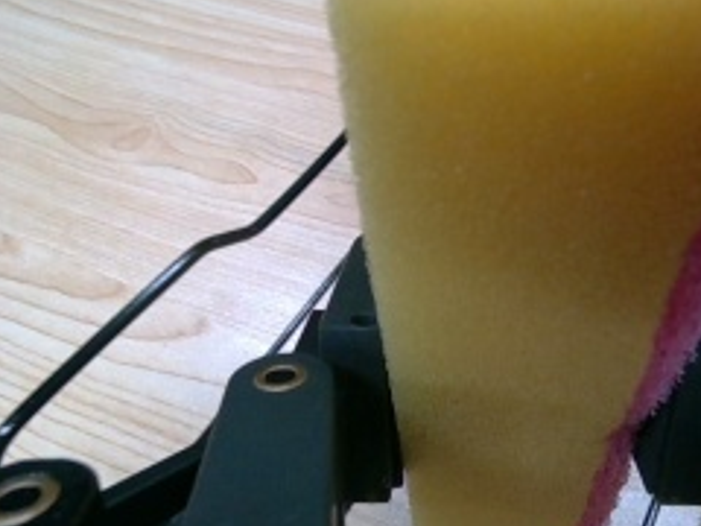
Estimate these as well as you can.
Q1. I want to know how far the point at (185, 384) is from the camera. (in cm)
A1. 19.1cm

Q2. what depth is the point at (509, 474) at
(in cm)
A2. 6.9cm

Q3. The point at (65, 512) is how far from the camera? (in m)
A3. 0.059m

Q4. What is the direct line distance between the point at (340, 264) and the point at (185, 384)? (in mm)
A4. 57mm

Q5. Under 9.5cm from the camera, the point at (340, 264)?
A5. No

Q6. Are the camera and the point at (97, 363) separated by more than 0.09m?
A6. Yes

